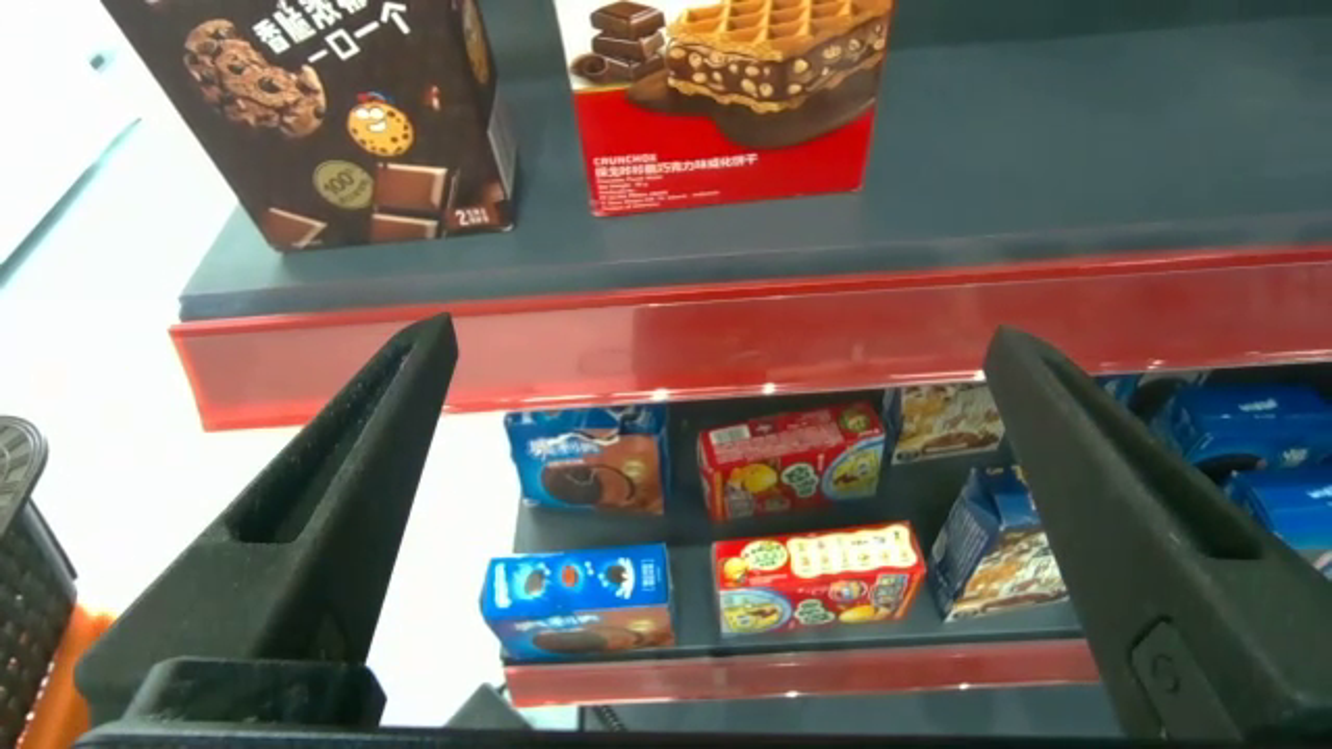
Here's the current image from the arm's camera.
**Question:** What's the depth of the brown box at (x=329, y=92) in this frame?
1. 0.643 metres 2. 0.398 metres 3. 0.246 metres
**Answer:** 3

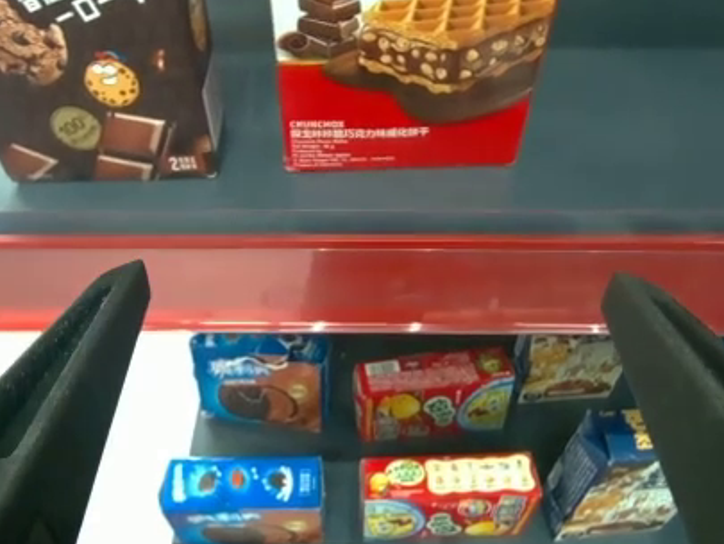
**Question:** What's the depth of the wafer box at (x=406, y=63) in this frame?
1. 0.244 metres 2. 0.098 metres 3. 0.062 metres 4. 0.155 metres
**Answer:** 1

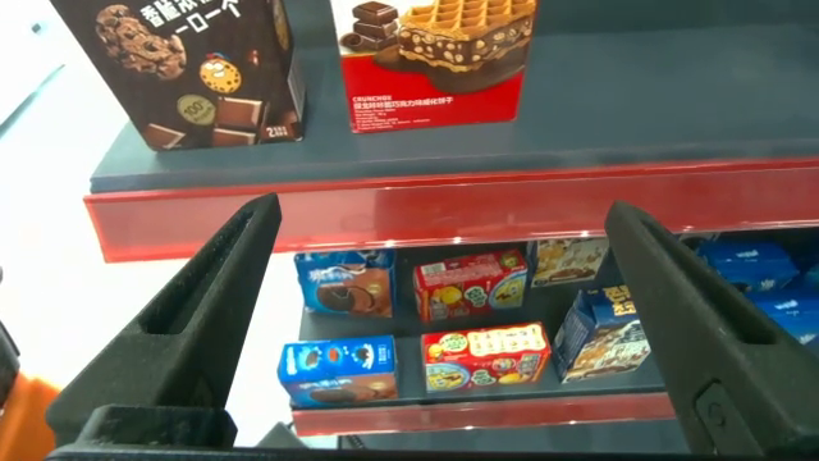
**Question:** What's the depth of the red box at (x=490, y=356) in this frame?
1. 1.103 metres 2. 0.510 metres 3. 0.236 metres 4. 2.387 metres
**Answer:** 2

